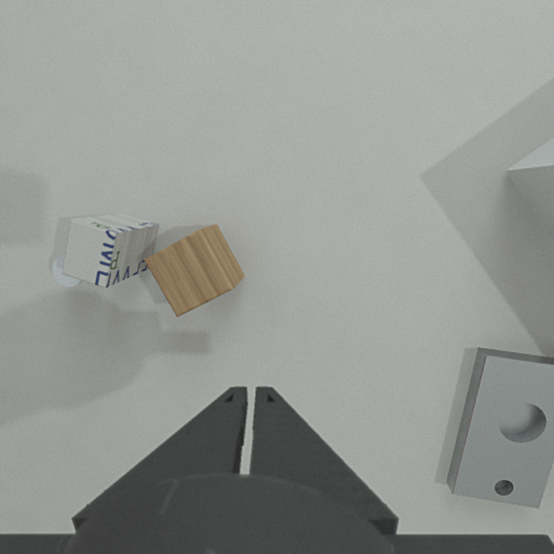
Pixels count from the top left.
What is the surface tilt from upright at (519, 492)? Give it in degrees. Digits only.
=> 90
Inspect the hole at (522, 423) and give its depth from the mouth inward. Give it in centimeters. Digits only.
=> 0.8
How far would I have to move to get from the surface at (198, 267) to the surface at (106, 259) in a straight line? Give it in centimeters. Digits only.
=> 4.5
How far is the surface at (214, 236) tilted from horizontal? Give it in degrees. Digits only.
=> 90
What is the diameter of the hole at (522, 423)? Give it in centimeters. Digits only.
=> 2.6
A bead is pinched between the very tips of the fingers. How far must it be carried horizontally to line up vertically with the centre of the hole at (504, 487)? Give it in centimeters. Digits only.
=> 17.5
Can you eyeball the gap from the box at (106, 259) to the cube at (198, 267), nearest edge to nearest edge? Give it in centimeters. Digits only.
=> 0.9
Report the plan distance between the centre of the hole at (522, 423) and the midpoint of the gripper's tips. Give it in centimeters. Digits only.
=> 15.7
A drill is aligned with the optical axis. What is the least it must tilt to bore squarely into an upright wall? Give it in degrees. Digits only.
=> 76
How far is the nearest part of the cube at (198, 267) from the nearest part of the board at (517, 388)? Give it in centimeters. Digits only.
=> 14.7
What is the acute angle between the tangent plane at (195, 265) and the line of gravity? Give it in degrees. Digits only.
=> 90
